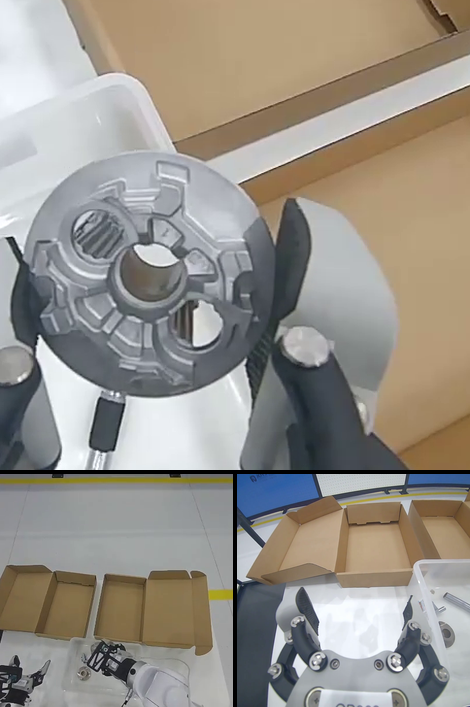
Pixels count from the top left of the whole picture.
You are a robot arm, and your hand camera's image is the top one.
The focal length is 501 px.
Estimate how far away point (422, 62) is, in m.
0.391
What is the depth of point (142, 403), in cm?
34.0
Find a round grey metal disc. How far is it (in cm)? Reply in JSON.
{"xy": [146, 277], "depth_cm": 11.1}
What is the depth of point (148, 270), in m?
0.110
